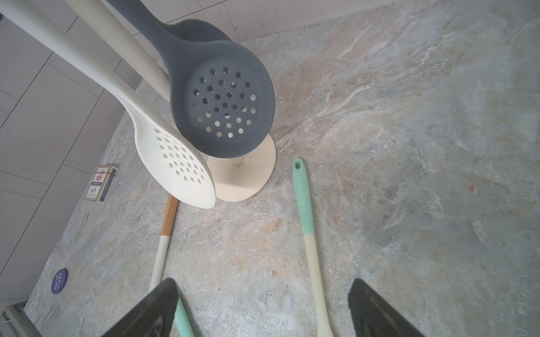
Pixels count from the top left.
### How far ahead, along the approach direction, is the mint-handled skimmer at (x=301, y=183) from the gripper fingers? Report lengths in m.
about 0.182 meters

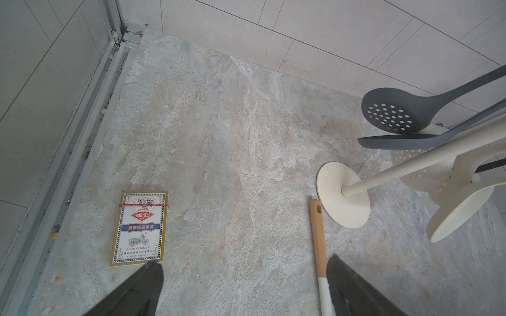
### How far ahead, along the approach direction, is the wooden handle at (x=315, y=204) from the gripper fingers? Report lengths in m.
about 0.202 meters

